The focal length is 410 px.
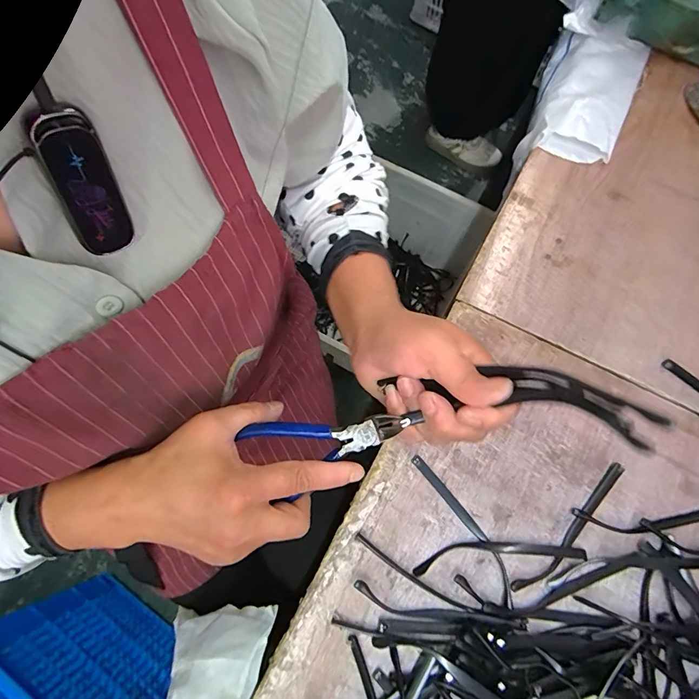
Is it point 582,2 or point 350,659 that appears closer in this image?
point 350,659

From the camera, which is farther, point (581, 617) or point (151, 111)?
point (581, 617)

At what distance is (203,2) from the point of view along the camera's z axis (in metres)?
0.174

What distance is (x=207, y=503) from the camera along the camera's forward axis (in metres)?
0.232

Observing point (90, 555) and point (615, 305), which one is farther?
point (90, 555)

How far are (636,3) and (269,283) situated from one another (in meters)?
0.495

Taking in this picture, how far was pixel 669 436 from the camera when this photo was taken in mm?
364

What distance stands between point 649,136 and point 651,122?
20 millimetres

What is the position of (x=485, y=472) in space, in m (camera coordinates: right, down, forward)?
(0.117, 0.106, 0.358)

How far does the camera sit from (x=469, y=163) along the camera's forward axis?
1271 millimetres

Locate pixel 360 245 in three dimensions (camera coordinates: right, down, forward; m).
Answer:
(0.008, -0.077, 0.306)

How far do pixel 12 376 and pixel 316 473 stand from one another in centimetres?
16.4

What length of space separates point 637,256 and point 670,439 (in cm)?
17.8

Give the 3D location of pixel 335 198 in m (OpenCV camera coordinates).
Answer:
(-0.011, -0.118, 0.322)

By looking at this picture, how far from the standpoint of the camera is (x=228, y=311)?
0.262 metres

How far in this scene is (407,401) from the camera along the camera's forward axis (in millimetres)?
264

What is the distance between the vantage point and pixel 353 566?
1.118ft

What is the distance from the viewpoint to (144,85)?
0.188 meters

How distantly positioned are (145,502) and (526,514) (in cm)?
29.3

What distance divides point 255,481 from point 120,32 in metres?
0.223

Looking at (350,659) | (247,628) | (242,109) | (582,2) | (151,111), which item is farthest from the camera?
(582,2)

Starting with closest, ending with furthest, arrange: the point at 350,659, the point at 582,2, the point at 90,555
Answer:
the point at 350,659, the point at 582,2, the point at 90,555

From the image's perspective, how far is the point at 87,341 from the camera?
210mm
